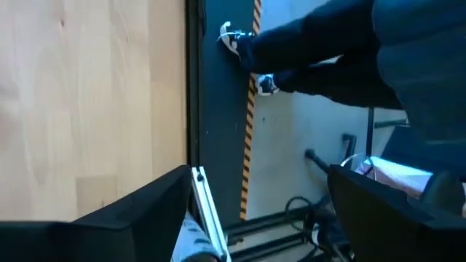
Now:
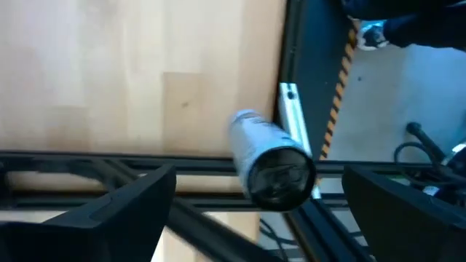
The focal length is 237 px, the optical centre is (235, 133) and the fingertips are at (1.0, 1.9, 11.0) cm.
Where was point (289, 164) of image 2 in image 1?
out of view
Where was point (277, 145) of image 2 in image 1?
[190, 254]
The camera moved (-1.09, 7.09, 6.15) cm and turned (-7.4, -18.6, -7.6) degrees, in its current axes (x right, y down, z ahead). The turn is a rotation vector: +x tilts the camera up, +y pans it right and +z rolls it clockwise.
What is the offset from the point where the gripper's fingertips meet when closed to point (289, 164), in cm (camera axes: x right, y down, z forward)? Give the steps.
In image 1: out of view, so can't triangulate
Depth by eye ≈ 17.3 cm
Right of the camera = (x - centre x) · depth / focal length = (289 - 235) · 17.3 / 237 = 3.9 cm
Down from the camera = (y - centre y) · depth / focal length = (164 - 133) · 17.3 / 237 = 2.3 cm
Offset = (right, down, depth) - fingertips = (3.9, 2.3, 17.3) - (1.0, 1.9, 11.0) = (2.9, 0.4, 6.3) cm
Would closing now pinch that exact spot? no
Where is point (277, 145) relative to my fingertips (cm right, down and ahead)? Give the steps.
In image 1: (190, 254)
Lens distortion: small
With the camera's turn undone = (190, 254) rotated by (7.4, 18.6, 7.6) degrees = (255, 214)
Parallax in y = 214 - 145 = 69 px
Pixels from centre = 214 - 133 = 81 px
Depth = (focal length · move down - pixels from centre · move ahead) / parallax = (237 · 7.09 - 81 · 6.15) / 69 = (1680.33 - 498.15) / 69 = 1182.18 / 69 = 17.1 cm
Right of the camera = (x - centre x) · depth / focal length = (277 - 235) · 17.1 / 237 = 3.0 cm
Down from the camera = (y - centre y) · depth / focal length = (145 - 133) · 17.1 / 237 = 0.9 cm
Offset = (right, down, depth) - fingertips = (3.0, 0.9, 17.1) - (1.0, 1.9, 11.0) = (2.0, -1.0, 6.1) cm
Would closing now pinch that exact spot? no
